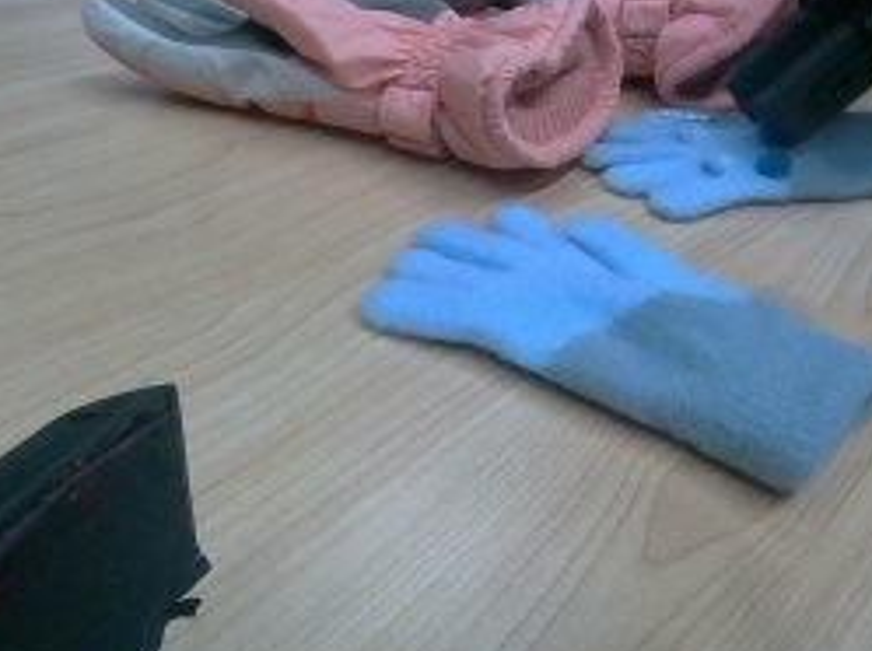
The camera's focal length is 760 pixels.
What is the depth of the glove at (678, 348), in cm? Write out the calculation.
Physical size ≈ 13.0 cm
Edges: (419, 245), (861, 422)
Size in pixels = √((861 − 419)² + (422 − 245)²) = 476 px
Depth = focal length × physical size ÷ size in pixels = 760 × 13.0 ÷ 476 = 20.8 cm
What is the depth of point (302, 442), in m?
0.17
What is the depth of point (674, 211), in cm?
26.5
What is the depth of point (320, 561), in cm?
14.9
